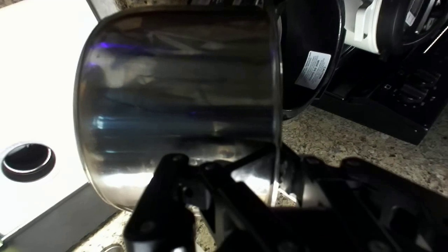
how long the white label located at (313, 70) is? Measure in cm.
6.9
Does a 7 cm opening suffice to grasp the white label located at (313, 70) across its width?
yes
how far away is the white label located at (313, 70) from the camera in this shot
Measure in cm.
48.7
